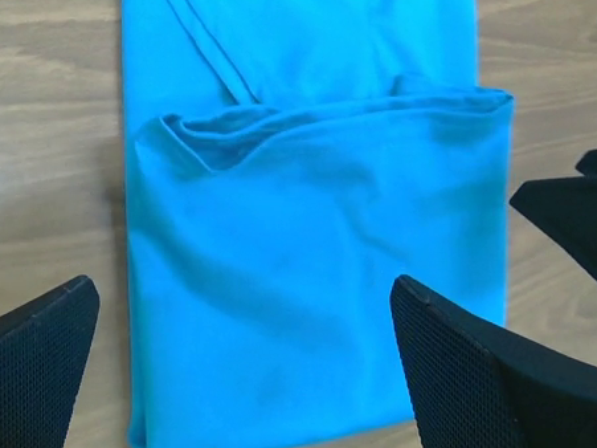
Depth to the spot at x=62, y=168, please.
8.7 in.
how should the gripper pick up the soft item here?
pinch a raised fold or an edge gently and lift slowly so it doesn't bunch up or slip.
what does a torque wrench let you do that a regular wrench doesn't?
it lets you tighten a bolt to a specific set torque.
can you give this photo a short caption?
a bright blue piece of fabric lies partly folded between dark gripper fingers.
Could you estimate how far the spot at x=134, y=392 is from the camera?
9.0 in.
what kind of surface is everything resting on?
it's a brown surface with a wood grain look.
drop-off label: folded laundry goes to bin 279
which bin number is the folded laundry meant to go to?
it should go to bin 279.
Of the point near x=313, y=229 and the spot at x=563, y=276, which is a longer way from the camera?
The spot at x=563, y=276.
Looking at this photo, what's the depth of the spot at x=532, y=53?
14.9 in.
